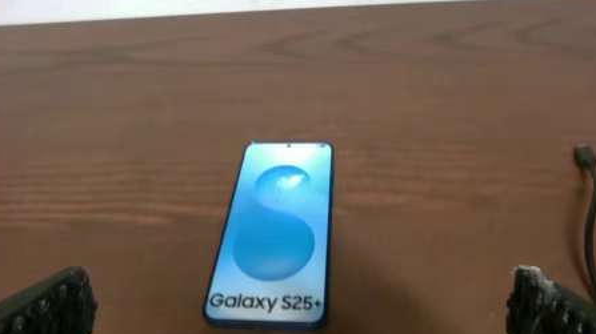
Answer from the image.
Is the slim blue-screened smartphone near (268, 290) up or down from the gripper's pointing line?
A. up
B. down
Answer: B
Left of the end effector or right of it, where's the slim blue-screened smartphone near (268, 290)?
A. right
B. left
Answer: B
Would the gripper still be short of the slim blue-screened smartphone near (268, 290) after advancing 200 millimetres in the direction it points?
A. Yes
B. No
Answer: B
